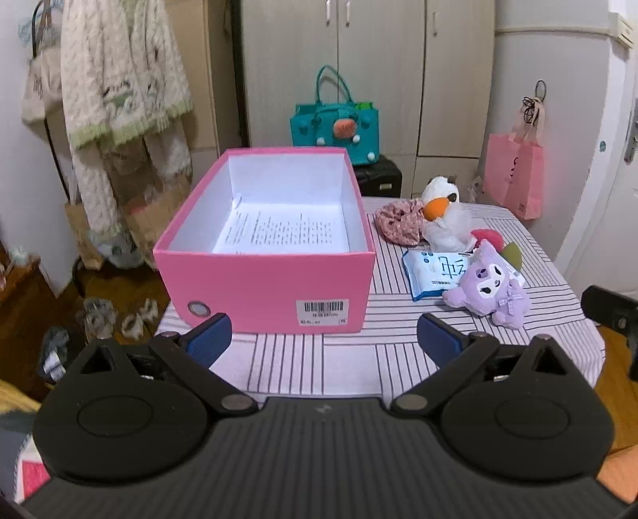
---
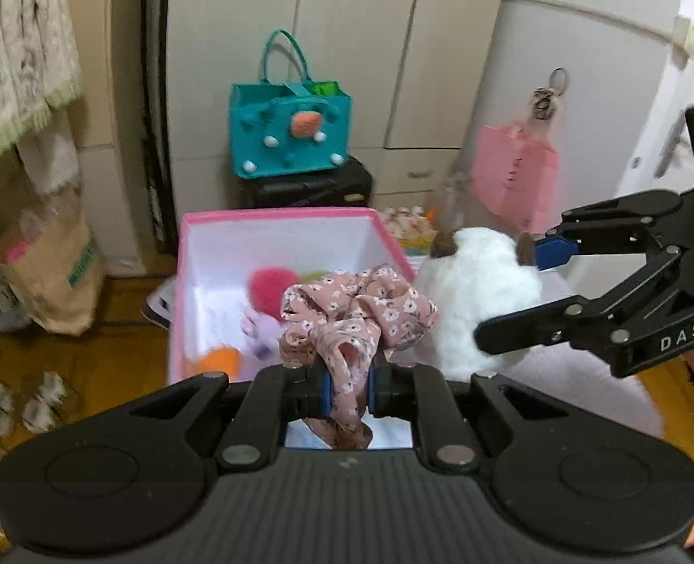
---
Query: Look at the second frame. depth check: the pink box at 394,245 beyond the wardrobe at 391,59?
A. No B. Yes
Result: A
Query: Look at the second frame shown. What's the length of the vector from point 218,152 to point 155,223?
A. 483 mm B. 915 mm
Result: A
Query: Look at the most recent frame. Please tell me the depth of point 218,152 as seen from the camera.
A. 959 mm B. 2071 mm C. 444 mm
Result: A
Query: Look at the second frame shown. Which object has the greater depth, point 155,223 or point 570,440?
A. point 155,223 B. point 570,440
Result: A
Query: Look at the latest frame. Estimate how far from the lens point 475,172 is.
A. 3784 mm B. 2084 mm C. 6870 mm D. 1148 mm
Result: D
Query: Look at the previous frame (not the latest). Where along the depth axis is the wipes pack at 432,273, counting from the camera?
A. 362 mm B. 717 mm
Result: A
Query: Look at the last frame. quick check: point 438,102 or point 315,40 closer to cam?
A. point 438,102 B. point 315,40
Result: B
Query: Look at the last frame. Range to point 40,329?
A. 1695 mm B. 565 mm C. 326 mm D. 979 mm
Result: D
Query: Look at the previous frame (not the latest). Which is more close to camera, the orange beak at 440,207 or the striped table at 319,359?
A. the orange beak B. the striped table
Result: B
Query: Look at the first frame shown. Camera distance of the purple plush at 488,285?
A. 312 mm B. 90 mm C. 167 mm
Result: A
